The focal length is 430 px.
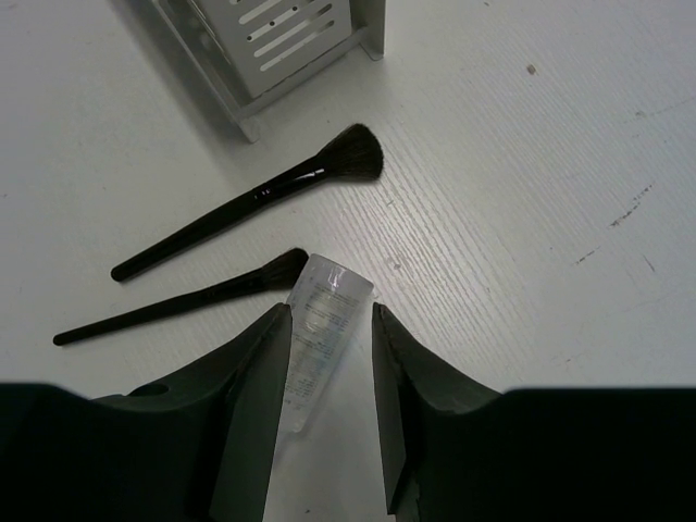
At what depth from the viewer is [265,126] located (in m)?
0.286

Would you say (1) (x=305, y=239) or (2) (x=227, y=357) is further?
(1) (x=305, y=239)

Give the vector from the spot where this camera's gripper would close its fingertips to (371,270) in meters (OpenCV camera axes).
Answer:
(0.021, -0.015, 0.119)

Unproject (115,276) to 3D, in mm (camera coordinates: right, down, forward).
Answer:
(-150, 6, 272)

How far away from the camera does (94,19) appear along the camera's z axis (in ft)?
1.003

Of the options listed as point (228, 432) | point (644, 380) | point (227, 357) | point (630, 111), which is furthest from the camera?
point (630, 111)

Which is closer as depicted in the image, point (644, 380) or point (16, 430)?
point (16, 430)

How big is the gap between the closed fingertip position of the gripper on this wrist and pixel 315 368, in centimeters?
9.0

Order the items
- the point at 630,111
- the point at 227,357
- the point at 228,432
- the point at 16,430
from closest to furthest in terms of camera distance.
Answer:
the point at 16,430, the point at 228,432, the point at 227,357, the point at 630,111

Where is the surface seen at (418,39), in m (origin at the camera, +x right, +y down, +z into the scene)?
(0.047, -0.154, 0.286)

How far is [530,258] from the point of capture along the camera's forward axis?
0.862ft

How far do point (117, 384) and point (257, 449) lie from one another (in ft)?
0.705

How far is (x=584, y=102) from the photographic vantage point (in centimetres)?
27.3

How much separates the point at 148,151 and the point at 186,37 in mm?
85

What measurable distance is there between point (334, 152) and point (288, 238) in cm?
6.2

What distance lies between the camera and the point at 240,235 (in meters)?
0.277

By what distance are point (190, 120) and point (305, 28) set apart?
0.348 feet

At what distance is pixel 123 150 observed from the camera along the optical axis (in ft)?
0.953

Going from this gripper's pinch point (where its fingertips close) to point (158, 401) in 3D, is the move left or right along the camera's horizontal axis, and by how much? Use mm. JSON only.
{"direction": "left", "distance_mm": 23}

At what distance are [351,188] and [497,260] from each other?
0.102m

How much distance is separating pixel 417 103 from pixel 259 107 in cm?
10.4

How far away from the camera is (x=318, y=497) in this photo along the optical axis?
0.253 metres

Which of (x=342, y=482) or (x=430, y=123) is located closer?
(x=342, y=482)

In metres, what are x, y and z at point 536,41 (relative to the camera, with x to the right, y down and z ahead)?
(0.125, -0.150, 0.280)

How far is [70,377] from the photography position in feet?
0.894

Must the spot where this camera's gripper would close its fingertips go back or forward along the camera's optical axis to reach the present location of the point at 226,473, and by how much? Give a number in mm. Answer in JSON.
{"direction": "back", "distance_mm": 76}

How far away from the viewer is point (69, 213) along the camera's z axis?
287mm
